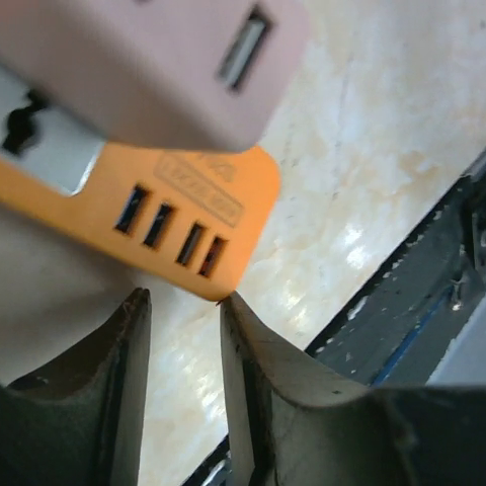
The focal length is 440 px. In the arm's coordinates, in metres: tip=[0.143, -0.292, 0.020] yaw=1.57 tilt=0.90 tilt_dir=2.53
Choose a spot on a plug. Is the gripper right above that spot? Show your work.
Plug: pixel (169, 71)
Spot straight below the gripper: (162, 290)
Offset right in the picture ~ -0.050 m
Offset up in the picture ~ 0.057 m
Picture right, in the arm's axes = (cos(yaw), sin(yaw)) = (cos(1.57), sin(1.57)) = (0.001, 1.000)
Picture up, in the arm's axes = (-sin(yaw), cos(yaw)) = (-1.000, 0.001)
Move = offset right * picture right + offset up * picture up = -0.050 * (0.001, 1.000) + 0.057 * (-1.000, 0.001) = (-0.057, -0.050) m
New position = tip + move = (0.143, -0.292) + (-0.057, -0.050) = (0.086, -0.342) m
Length of the move = sqrt((-0.057)**2 + (-0.050)**2) = 0.076 m
Lined up (within 0.02 m)? 0.076 >= 0.02, so no
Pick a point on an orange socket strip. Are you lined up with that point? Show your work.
Orange socket strip: pixel (169, 208)
Spot straight below the gripper: (162, 290)
Offset right in the picture ~ -0.018 m
Offset up in the picture ~ 0.034 m
Picture right, in the arm's axes = (cos(yaw), sin(yaw)) = (cos(1.57), sin(1.57)) = (0.001, 1.000)
Picture up, in the arm's axes = (-sin(yaw), cos(yaw)) = (-1.000, 0.001)
Move = offset right * picture right + offset up * picture up = -0.018 * (0.001, 1.000) + 0.034 * (-1.000, 0.001) = (-0.034, -0.018) m
New position = tip + move = (0.143, -0.292) + (-0.034, -0.018) = (0.109, -0.310) m
Length of the move = sqrt((-0.034)**2 + (-0.018)**2) = 0.038 m
Lined up (within 0.02 m)? 0.038 >= 0.02, so no
